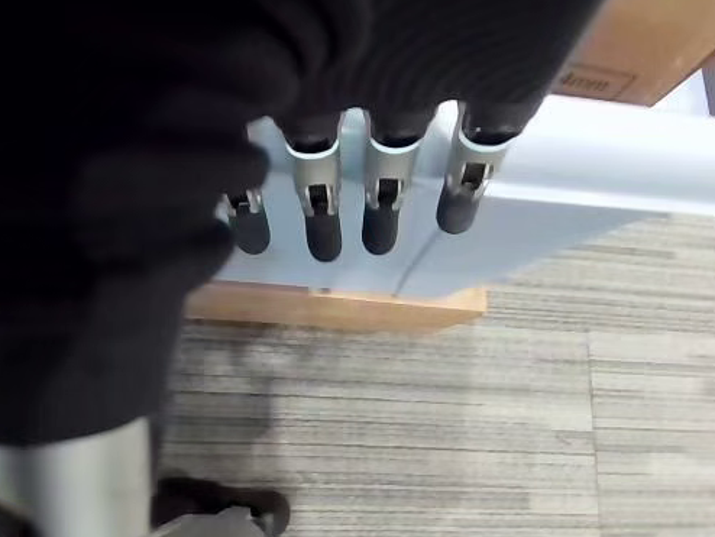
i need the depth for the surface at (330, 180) Approx. 15.0 cm
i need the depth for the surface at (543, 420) Approx. 65.4 cm
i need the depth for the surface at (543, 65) Approx. 8.5 cm
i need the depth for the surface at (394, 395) Approx. 61.1 cm
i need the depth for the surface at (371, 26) Approx. 7.2 cm
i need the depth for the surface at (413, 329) Approx. 58.8 cm
